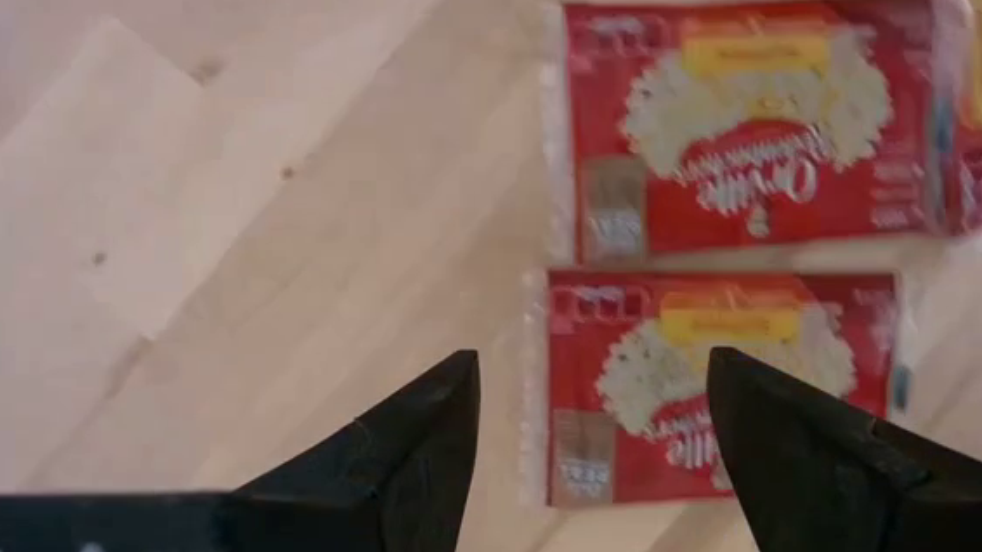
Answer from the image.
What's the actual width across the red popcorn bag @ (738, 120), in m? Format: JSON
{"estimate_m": 0.100}
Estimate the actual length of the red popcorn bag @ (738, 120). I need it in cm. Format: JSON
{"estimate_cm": 16.6}
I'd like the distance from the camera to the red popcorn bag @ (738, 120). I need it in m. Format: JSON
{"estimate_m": 0.235}
